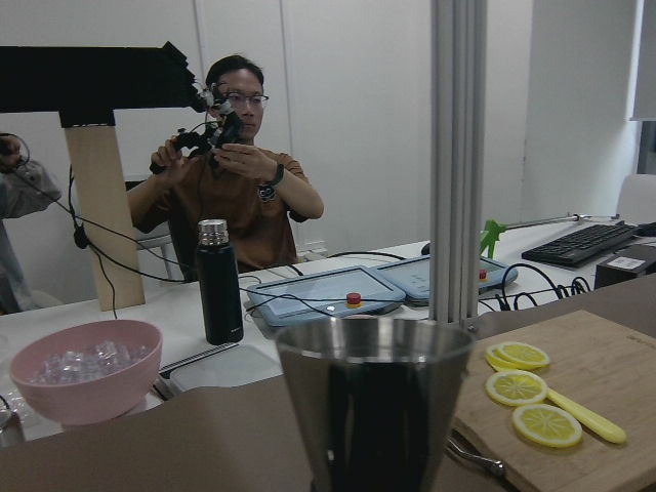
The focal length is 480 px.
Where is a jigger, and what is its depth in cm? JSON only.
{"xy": [387, 407], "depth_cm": 21.6}
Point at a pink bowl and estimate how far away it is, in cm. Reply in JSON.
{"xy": [89, 402], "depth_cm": 59.7}
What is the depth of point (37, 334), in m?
0.937
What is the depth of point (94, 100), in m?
0.942
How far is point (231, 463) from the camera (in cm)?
43.0
